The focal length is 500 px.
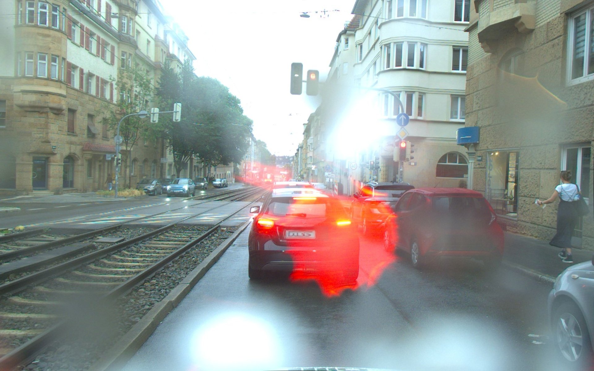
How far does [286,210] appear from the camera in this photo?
7603 millimetres

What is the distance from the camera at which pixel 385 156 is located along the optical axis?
35.1 meters

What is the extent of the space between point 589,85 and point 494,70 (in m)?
5.57

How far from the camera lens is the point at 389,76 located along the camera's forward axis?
3441 cm

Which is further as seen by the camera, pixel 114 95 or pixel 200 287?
pixel 114 95

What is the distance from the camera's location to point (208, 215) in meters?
21.7

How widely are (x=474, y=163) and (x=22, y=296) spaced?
15600 millimetres

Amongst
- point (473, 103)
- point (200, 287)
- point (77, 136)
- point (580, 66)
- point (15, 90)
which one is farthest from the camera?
point (77, 136)

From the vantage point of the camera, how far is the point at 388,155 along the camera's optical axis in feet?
114

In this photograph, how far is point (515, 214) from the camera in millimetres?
15314

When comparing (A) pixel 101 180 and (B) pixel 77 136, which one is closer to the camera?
(B) pixel 77 136

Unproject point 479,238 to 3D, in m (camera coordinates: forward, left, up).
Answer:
(9.02, -3.21, -0.97)

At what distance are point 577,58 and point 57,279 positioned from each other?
12722 mm

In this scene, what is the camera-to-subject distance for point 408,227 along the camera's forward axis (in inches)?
392

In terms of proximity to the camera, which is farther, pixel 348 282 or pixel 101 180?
pixel 101 180

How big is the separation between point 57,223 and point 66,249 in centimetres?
606

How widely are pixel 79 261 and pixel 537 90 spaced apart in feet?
40.4

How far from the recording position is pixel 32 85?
33151mm

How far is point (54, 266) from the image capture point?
9061 millimetres

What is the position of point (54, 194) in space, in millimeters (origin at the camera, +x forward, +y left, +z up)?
(34889, 17296, -774)

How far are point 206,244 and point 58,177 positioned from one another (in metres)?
26.9

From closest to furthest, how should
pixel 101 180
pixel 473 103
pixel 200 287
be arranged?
pixel 200 287, pixel 473 103, pixel 101 180

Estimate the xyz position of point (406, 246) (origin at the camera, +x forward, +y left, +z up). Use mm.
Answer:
(10139, -2118, -1241)
